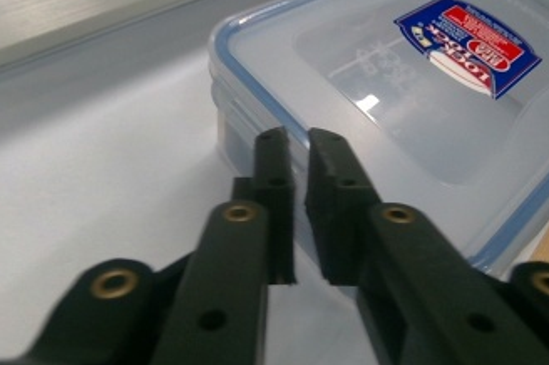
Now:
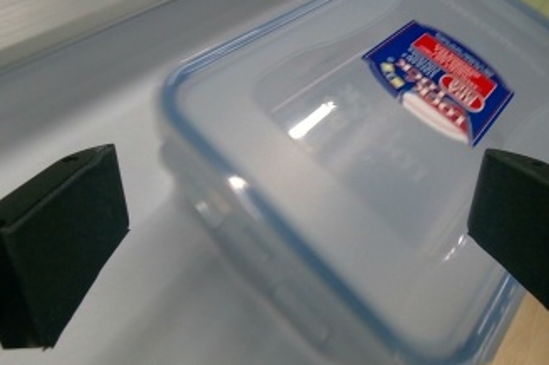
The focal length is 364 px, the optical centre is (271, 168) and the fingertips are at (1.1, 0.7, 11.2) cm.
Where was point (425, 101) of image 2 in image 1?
[452, 59]
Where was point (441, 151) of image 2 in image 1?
[464, 100]
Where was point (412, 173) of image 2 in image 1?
[435, 114]
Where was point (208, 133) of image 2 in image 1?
[254, 72]
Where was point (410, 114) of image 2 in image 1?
[437, 68]
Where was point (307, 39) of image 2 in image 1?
[344, 5]
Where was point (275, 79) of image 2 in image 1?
[315, 34]
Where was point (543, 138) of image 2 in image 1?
out of view
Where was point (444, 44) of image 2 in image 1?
[474, 15]
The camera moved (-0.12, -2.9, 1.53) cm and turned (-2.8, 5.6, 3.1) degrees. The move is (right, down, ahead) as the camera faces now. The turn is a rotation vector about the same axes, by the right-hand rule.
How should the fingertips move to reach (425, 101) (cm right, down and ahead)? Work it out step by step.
In image 1: (452, 59)
Lens distortion: small
Corrected for the turn = (452, 59) rotated by (2.8, -5.6, -3.1) degrees = (406, 36)
Shift in y = 36 − 101 = -65 px
Pixels from centre = 36 − 168 = -132 px
Depth = (focal length × move down − pixels from centre × move ahead) ÷ shift = (364 × (-2.9) − (-132) × 1.53) ÷ (-65) = (-1055.6 − (-201.96)) ÷ (-65) = -853.64 ÷ (-65) = 13.1 cm
Right of the camera = (x − centre x) × depth ÷ focal length = (425 − 271) × 13.1 ÷ 364 = 5.5 cm
Down from the camera = (y − centre y) × depth ÷ focal length = (101 − 168) × 13.1 ÷ 364 = -2.4 cm
From the fingertips = (right, down, depth) − fingertips = (5.5, -2.4, 13.1) − (1.1, 0.7, 11.2) = (4.4, -3.1, 1.9) cm
Would the fingertips close on that exact spot? no
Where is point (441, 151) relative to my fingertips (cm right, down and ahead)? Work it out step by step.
In image 1: (464, 100)
Lens distortion: small
Corrected for the turn = (464, 100) rotated by (2.8, -5.6, -3.1) degrees = (418, 76)
Shift in y = 76 − 151 = -75 px
Pixels from centre = 76 − 168 = -92 px
Depth = (focal length × move down − pixels from centre × move ahead) ÷ shift = (364 × (-2.9) − (-92) × 1.53) ÷ (-75) = (-1055.6 − (-140.76)) ÷ (-75) = -914.84 ÷ (-75) = 12.2 cm
Right of the camera = (x − centre x) × depth ÷ focal length = (441 − 271) × 12.2 ÷ 364 = 5.7 cm
Down from the camera = (y − centre y) × depth ÷ focal length = (151 − 168) × 12.2 ÷ 364 = -0.6 cm
From the fingertips = (right, down, depth) − fingertips = (5.7, -0.6, 12.2) − (1.1, 0.7, 11.2) = (4.6, -1.3, 1.0) cm
Would the fingertips close on that exact spot? maybe
